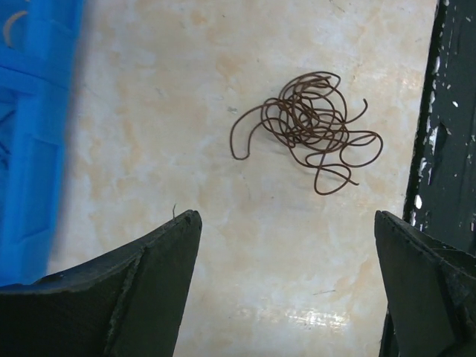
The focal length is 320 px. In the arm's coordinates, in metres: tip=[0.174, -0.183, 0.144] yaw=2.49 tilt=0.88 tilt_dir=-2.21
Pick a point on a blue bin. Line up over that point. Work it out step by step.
Blue bin: at (19, 70)
Where the gripper would land: (288, 202)
Offset right in the picture ≈ -0.173 m
Offset up in the picture ≈ 0.090 m
Picture right, in the arm's axes = (cos(yaw), sin(yaw)) = (cos(2.49), sin(2.49)) = (-0.795, 0.606)
Picture up, in the arm's axes = (-sin(yaw), cos(yaw)) = (-0.606, -0.795)
Move = offset right × picture right + offset up × picture up = -0.173 × (-0.795, 0.606) + 0.090 × (-0.606, -0.795) = (0.083, -0.176) m
New position = tip + move = (0.174, -0.183) + (0.083, -0.176) = (0.257, -0.359) m
Length of the move = √(0.083² + (-0.176)²) = 0.195 m
Lined up before the move (within 0.02 m)? 0.195 ≥ 0.02, so no
